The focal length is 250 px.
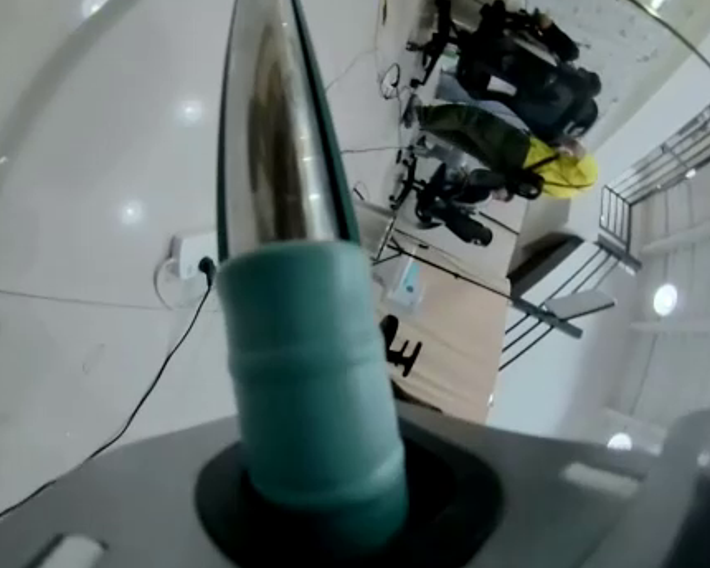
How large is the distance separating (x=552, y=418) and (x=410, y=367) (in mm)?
2895

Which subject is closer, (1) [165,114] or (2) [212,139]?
(1) [165,114]

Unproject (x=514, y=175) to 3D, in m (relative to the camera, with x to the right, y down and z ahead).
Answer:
(0.995, -0.664, 1.350)

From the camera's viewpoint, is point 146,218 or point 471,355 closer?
point 146,218

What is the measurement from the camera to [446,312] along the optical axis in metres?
2.482

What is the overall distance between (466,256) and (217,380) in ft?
9.465

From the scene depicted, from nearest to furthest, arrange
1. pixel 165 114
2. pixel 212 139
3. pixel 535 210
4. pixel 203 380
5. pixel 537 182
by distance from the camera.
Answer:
pixel 165 114
pixel 212 139
pixel 203 380
pixel 537 182
pixel 535 210

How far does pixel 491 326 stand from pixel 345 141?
2.363 metres

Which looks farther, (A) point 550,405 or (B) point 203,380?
(A) point 550,405

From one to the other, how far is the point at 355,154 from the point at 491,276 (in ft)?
7.695

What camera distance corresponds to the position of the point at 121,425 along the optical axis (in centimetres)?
38.0

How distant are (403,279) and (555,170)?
1278mm

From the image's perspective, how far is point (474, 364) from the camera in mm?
2275

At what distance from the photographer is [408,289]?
2.089m

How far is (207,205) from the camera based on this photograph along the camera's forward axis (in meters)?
0.444

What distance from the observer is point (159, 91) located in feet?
0.813

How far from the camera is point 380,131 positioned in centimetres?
123.4

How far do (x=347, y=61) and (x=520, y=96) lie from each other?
3.333 feet

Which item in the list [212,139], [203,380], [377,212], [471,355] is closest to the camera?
[212,139]

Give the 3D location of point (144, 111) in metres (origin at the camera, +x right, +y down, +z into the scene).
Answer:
(-0.299, -0.252, 0.244)

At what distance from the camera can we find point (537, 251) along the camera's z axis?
3.518 meters

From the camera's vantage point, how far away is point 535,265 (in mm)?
3136

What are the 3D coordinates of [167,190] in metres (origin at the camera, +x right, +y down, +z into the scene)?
(-0.318, -0.161, 0.345)
